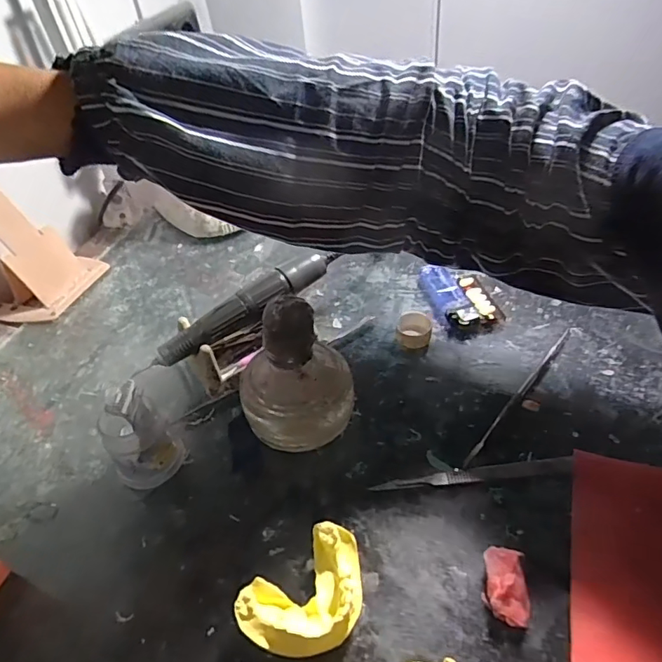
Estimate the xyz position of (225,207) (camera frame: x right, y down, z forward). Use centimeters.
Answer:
(-4.8, -5.6, 22.9)

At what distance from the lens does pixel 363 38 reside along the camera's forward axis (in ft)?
2.895

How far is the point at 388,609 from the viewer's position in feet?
0.871

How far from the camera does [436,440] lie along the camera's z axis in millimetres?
336

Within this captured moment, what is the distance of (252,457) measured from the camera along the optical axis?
0.337 metres

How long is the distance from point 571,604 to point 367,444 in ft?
0.473

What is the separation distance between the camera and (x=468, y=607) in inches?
10.41

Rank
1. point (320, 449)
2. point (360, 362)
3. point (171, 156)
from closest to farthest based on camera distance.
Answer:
point (171, 156)
point (320, 449)
point (360, 362)

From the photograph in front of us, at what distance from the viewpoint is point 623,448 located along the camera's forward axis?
12.52 inches

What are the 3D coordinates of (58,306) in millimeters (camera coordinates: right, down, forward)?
(-258, -24, 473)

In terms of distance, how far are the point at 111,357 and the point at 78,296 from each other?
0.328 ft

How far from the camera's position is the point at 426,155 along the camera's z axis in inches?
10.95

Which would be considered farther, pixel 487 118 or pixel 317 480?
pixel 317 480

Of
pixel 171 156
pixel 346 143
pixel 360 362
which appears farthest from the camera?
pixel 360 362

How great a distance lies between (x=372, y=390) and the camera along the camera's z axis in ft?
1.216

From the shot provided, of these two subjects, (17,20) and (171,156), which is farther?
(17,20)

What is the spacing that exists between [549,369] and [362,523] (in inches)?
7.22

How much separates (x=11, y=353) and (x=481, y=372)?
15.66 inches

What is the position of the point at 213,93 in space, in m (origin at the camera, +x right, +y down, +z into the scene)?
(-0.049, -0.100, 0.210)

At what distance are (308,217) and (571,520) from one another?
0.748 feet

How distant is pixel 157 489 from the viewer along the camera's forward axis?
1.079 ft

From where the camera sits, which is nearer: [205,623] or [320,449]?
[205,623]

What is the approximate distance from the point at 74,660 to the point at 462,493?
9.09 inches
